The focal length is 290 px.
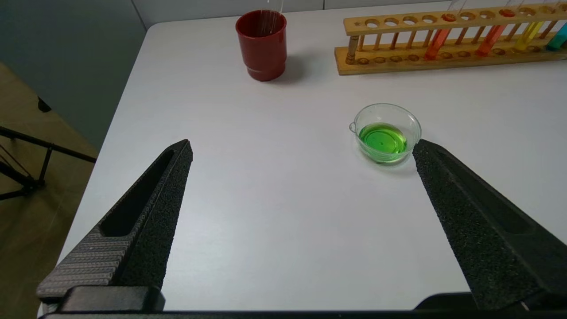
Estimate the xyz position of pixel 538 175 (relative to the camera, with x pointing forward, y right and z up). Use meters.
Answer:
(0.376, 0.343, -0.024)

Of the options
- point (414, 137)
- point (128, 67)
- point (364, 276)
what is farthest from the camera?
point (128, 67)

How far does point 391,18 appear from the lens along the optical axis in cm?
44.4

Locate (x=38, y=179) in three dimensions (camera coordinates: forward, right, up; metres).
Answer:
(1.350, -1.157, -0.107)

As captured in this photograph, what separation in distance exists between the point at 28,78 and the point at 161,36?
481 mm

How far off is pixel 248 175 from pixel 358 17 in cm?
29.8

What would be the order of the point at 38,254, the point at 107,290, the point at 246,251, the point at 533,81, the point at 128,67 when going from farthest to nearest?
1. the point at 38,254
2. the point at 128,67
3. the point at 533,81
4. the point at 246,251
5. the point at 107,290

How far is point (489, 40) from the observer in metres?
0.468

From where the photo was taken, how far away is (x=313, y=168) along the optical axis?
1.326 ft

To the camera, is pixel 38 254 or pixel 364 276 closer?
pixel 364 276

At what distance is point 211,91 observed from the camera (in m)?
0.501

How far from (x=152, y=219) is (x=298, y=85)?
1.446 feet

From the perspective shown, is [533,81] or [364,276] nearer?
[364,276]

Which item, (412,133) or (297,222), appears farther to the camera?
(412,133)

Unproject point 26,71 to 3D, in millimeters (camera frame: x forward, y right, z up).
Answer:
(761, -682, 231)

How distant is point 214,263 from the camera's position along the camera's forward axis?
13.43 inches

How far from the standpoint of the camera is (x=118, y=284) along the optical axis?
66mm

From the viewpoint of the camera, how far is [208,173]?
0.410 m

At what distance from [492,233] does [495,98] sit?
1.604 ft

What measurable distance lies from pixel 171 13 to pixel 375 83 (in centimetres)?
46.8

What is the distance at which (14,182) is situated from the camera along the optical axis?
1380 mm

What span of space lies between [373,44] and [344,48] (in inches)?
2.46

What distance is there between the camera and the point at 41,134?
1.518m
